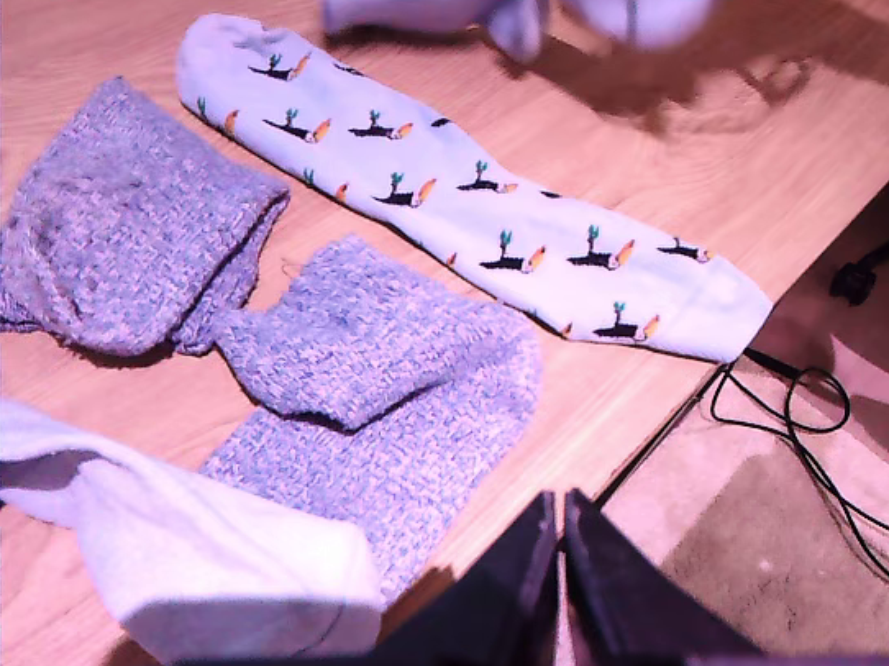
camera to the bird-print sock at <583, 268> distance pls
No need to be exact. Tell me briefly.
Estimated at 34 cm.

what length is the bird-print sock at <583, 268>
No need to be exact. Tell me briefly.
Roughly 30 cm.

